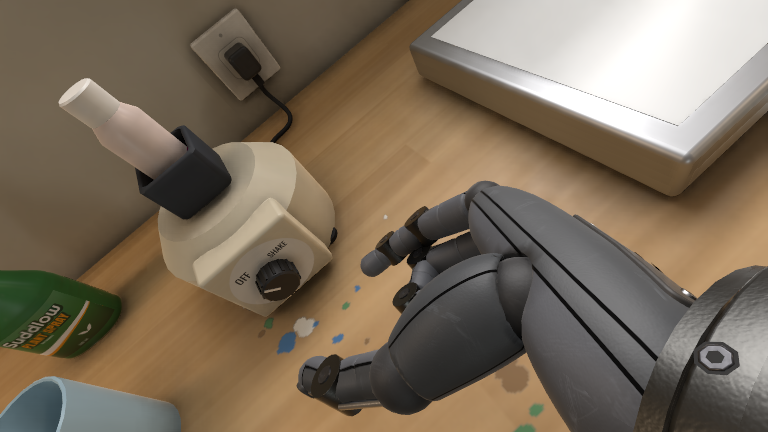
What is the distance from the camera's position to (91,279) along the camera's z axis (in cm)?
46.7

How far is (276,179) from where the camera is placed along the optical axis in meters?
0.283

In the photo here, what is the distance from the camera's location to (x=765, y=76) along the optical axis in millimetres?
208

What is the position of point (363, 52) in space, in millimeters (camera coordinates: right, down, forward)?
(-29, -229, 493)

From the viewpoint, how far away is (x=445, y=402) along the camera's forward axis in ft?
0.743

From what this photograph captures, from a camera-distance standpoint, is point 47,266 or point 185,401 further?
point 47,266

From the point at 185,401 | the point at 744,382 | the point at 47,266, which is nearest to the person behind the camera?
the point at 744,382

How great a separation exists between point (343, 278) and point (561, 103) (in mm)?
220

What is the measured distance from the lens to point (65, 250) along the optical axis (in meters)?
0.457

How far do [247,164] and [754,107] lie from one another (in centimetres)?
34.0

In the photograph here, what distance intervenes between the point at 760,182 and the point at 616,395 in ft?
0.875

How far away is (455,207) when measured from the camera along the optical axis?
12.8cm

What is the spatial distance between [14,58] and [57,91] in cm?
3.9

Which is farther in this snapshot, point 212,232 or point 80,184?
point 80,184

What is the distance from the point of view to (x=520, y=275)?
7.6 cm

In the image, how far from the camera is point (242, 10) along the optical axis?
16.41 inches

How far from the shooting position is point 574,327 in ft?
0.200

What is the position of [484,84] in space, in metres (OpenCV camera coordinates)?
(0.089, -0.116, 0.311)

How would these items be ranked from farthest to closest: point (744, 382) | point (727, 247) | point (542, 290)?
point (727, 247) > point (542, 290) > point (744, 382)

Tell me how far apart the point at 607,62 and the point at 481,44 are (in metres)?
0.111

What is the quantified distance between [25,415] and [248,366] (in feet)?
0.496

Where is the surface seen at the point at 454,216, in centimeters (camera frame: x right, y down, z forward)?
(2.6, 0.0, 12.9)

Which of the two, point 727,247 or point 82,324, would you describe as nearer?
point 727,247
